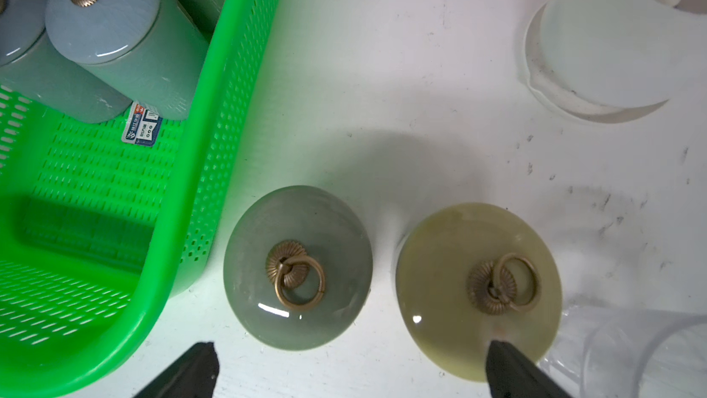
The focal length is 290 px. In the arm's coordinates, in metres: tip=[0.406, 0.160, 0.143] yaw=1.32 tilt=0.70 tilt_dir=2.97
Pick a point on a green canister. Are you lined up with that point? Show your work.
Green canister: at (298, 268)
Going straight down, the gripper lands at: (357, 327)
Error right in the image ≈ -0.027 m
Error up in the image ≈ 0.026 m
Image right, in the arm's axes = (cos(yaw), sin(yaw)) = (cos(1.32), sin(1.32)) = (0.248, 0.969)
Image up, in the arm's axes = (-sin(yaw), cos(yaw)) = (-0.969, 0.248)
Move = error right * image right + error up * image up = -0.027 * (0.248, 0.969) + 0.026 * (-0.969, 0.248) = (-0.032, -0.020) m
Goal = tip + move = (0.406, 0.160) + (-0.032, -0.020) = (0.374, 0.140) m
Distance to move = sqrt((-0.032)^2 + (-0.020)^2) = 0.038 m
Lined up (within 0.02 m)? 0.038 >= 0.02, so no
